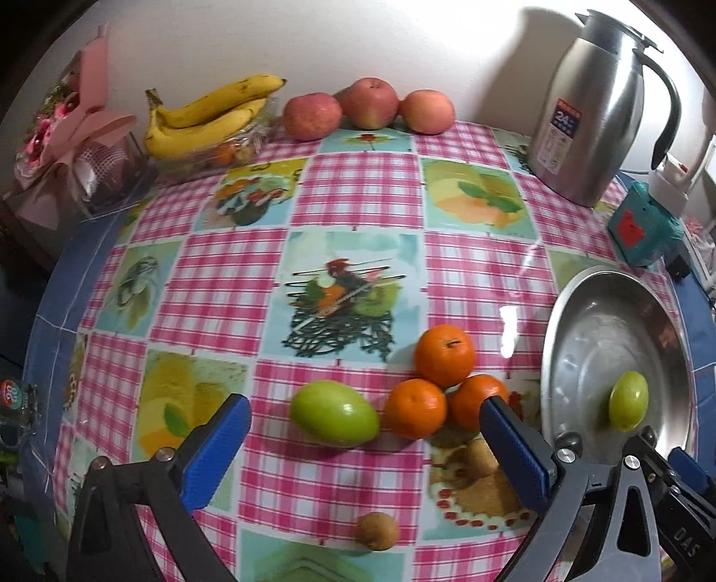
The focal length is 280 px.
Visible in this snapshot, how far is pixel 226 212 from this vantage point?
0.26 meters

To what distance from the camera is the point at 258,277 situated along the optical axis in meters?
0.22

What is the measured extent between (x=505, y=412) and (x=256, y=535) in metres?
0.18

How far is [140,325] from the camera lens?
0.21 meters

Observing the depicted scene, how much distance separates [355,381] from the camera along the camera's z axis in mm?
184

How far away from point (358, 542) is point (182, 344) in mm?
207

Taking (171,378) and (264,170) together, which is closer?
(171,378)

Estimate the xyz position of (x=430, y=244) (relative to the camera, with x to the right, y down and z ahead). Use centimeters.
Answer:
(5.8, -6.2, 22.8)

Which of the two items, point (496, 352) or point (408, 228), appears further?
point (408, 228)

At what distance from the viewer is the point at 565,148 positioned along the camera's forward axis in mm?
210

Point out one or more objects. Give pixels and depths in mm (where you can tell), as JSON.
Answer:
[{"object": "steel jug", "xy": [586, 117]}, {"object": "checked counter", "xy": [358, 215], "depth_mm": 245}, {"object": "green fruit", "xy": [334, 418], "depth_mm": 144}]

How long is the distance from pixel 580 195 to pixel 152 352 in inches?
20.06

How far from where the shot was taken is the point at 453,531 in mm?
135

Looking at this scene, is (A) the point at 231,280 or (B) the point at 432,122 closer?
(A) the point at 231,280

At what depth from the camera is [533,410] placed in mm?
166

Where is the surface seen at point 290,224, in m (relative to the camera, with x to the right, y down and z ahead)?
(-0.069, -0.087, 0.246)

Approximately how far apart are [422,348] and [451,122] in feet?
1.05

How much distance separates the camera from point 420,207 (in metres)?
0.25
